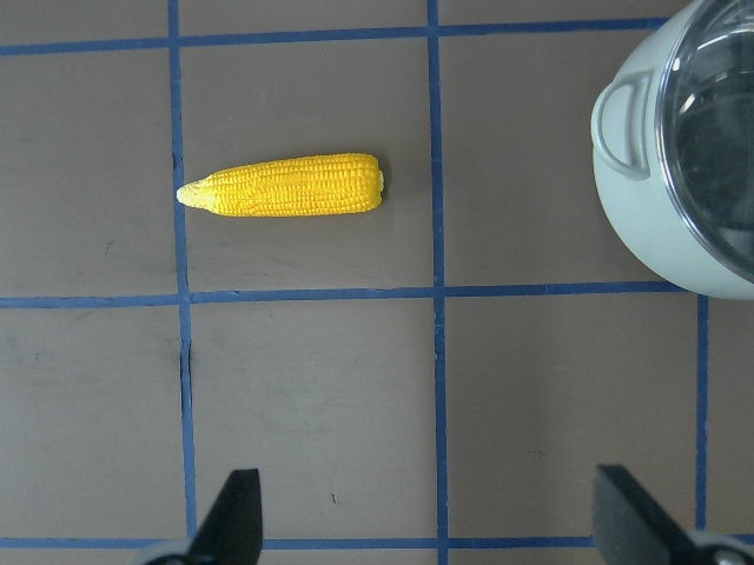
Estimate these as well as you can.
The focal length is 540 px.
Once the image is turned upside down by a half-turn rotation, is the corn on the right or left of the lid? Right
If you subtract the horizontal image position of the corn from that of the lid, measured from the left edge, is the result positive? Yes
